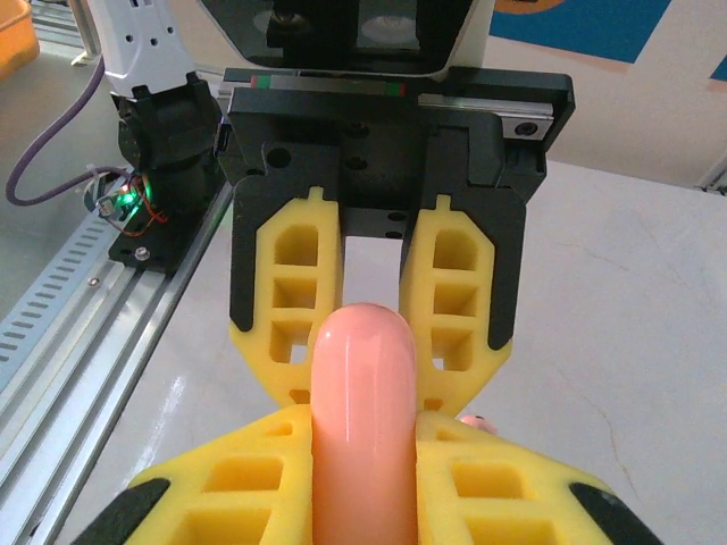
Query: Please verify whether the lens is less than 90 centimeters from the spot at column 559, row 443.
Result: yes
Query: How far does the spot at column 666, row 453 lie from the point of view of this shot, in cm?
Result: approximately 38.8 centimeters
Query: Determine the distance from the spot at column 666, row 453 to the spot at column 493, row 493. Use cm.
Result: approximately 42.2 centimeters
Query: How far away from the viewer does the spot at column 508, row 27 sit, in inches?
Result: approximately 23.7 inches
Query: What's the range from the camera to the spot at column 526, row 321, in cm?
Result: approximately 46.1 centimeters
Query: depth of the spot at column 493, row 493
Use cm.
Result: approximately 6.9 centimeters
